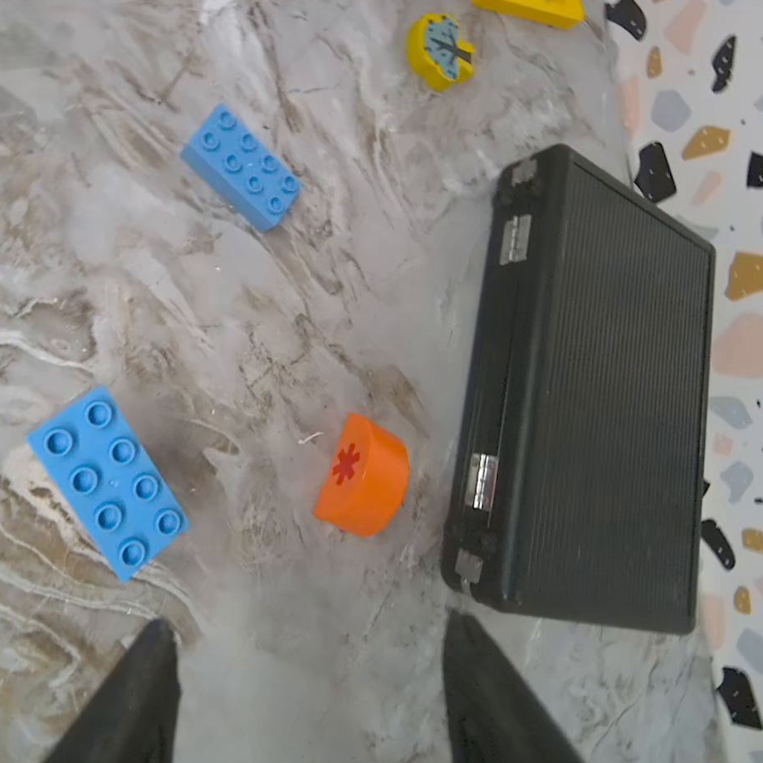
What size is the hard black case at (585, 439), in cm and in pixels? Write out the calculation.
True size ≈ 28.9 cm
Edges: (563, 618), (618, 180)
Apparent size = √((618 - 563)² + (618 - 180)²) = 441 px
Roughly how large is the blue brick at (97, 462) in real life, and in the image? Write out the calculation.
True size ≈ 6.3 cm
Edges: (63, 410), (158, 552)
Apparent size = √((158 - 63)² + (552 - 410)²) = 171 px
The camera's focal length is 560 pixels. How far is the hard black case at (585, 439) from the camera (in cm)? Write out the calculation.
Depth = focal length × true size / apparent size = 560 × 28.9 / 441 = 36.7 cm
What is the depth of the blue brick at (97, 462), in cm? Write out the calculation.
Depth = focal length × true size / apparent size = 560 × 6.3 / 171 = 20.6 cm
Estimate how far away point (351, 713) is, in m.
0.343
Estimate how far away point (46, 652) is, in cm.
26.4
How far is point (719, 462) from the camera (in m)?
0.555
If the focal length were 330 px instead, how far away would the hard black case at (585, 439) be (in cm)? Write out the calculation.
Depth = focal length × true size / apparent size = 330 × 28.9 / 441 = 21.6 cm
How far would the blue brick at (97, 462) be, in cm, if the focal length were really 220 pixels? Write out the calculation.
Depth = focal length × true size / apparent size = 220 × 6.3 / 171 = 8.1 cm
